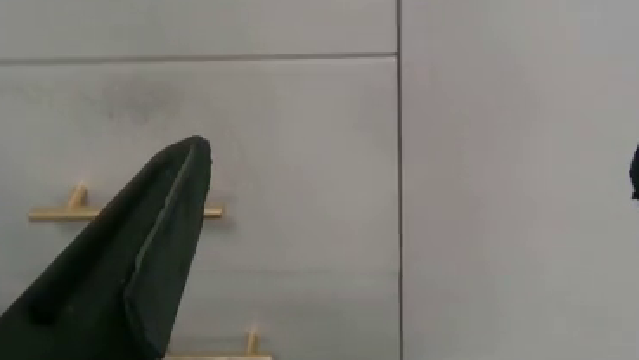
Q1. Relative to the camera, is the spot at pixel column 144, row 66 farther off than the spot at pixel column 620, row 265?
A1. nope

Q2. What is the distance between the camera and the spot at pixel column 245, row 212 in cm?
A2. about 45.0 cm

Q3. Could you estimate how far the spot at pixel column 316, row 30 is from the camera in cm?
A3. about 32.9 cm

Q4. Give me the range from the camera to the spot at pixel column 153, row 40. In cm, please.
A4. about 34.4 cm

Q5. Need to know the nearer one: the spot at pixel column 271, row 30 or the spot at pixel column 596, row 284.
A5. the spot at pixel column 271, row 30

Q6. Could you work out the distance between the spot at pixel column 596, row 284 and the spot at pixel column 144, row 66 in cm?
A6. about 42.3 cm

